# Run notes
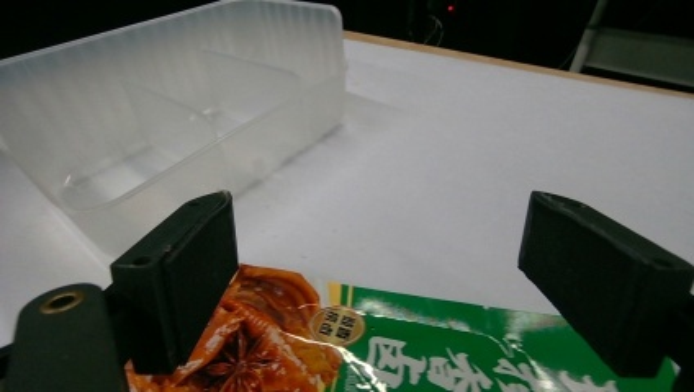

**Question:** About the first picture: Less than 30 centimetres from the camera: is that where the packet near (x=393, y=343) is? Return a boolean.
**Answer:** True

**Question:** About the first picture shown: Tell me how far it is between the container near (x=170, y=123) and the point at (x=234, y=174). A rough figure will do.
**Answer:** About 7 centimetres

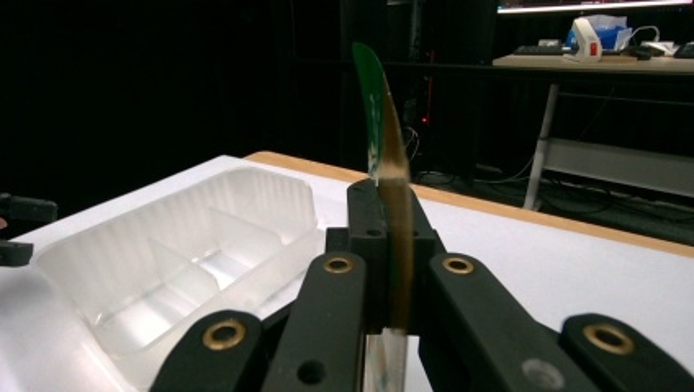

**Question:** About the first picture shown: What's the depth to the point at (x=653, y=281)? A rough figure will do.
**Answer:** About 6 centimetres

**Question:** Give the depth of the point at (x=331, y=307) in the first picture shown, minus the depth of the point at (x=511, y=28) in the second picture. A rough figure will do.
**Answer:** -142 centimetres

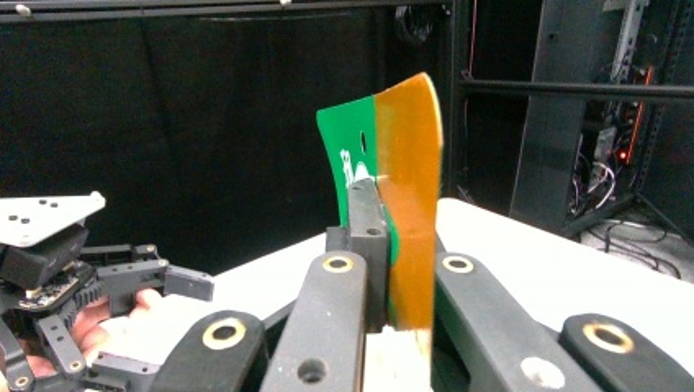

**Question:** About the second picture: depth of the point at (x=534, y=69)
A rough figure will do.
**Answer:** About 98 centimetres

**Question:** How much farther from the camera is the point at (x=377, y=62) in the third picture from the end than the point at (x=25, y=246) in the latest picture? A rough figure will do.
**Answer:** 23 centimetres

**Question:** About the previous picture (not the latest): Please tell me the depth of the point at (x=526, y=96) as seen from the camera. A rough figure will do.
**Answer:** About 170 centimetres

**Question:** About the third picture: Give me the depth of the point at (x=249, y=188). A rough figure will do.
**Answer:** About 112 centimetres

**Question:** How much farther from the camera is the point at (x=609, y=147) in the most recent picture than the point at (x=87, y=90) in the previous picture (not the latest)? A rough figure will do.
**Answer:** 56 centimetres

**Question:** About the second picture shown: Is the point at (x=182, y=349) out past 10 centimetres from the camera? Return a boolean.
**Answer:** False

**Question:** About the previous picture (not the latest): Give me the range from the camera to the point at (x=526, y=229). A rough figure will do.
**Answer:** About 44 centimetres

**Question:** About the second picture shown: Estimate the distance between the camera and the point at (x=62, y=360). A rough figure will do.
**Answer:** About 31 centimetres

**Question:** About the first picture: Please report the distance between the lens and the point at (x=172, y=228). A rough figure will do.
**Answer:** About 8 centimetres

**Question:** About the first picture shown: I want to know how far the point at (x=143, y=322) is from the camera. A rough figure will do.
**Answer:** About 7 centimetres

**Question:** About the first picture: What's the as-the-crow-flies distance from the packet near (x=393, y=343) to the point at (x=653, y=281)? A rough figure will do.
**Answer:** About 11 centimetres

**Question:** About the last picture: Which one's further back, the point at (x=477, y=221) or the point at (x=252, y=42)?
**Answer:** The point at (x=252, y=42)

